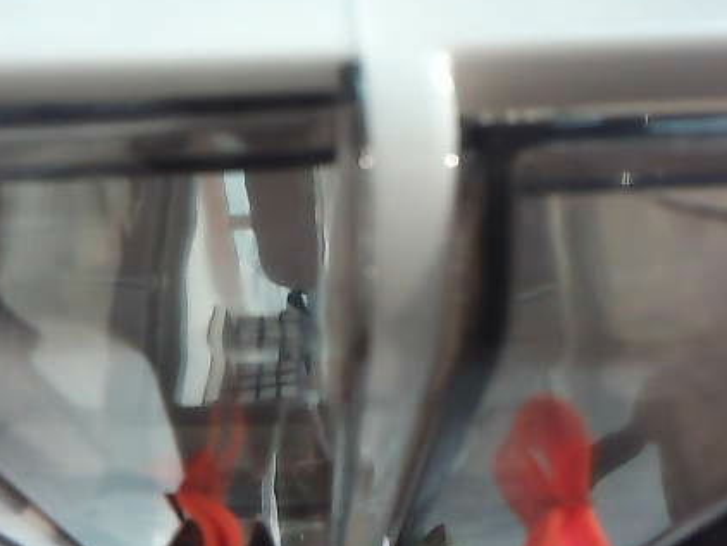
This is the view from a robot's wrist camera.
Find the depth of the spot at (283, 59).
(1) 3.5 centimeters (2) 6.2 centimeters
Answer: 2
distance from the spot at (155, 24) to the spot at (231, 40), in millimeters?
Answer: 7 millimeters.
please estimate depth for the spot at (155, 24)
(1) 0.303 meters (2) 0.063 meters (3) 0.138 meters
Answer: 2
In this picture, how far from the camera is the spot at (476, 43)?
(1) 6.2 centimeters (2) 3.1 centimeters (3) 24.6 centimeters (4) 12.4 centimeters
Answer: 1
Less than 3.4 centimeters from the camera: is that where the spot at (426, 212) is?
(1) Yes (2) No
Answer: 2
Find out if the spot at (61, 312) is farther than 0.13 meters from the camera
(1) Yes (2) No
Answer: 2
